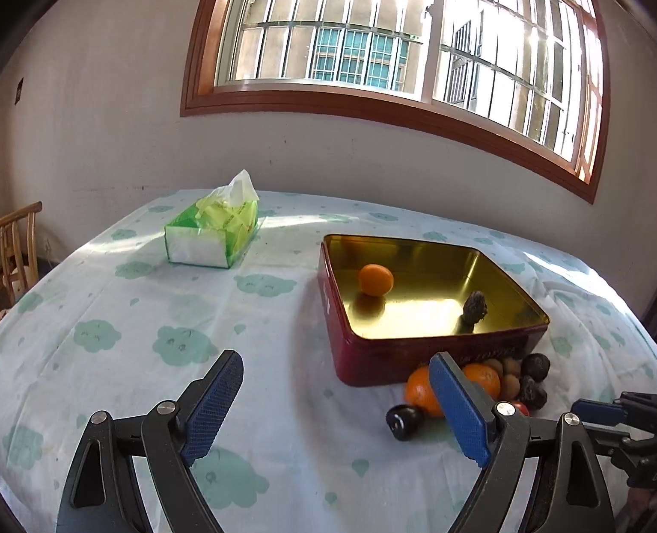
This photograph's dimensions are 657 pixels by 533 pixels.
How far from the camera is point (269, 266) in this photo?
328 millimetres

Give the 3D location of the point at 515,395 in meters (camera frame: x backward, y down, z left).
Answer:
(-0.165, 0.110, -0.162)

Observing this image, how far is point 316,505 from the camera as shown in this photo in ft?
0.339

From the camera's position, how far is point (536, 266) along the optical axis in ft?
1.558

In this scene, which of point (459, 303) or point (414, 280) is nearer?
point (459, 303)

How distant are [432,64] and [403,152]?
0.355 metres

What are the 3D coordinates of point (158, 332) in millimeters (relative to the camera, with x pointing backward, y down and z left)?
(-202, 59, 159)

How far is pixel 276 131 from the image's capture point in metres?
0.680

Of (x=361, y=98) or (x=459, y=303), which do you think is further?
(x=361, y=98)

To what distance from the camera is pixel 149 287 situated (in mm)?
256

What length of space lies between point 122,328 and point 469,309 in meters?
0.365

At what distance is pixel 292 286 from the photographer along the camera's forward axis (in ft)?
0.974

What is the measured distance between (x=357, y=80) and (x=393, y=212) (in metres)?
0.551

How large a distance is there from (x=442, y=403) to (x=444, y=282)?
285 millimetres

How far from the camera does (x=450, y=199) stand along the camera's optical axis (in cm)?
72.3

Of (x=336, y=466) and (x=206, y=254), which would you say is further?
(x=206, y=254)

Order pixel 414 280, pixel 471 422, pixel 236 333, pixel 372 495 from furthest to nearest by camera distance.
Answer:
pixel 414 280, pixel 236 333, pixel 372 495, pixel 471 422

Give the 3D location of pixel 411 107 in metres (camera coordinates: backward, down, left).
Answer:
(-0.607, -0.442, -0.223)

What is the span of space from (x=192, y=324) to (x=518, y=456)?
0.253m

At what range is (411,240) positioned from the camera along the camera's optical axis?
1.100 ft

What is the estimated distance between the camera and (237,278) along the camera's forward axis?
29.6cm

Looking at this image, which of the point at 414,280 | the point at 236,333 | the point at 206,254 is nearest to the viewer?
the point at 236,333

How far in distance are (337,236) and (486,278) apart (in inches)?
8.71
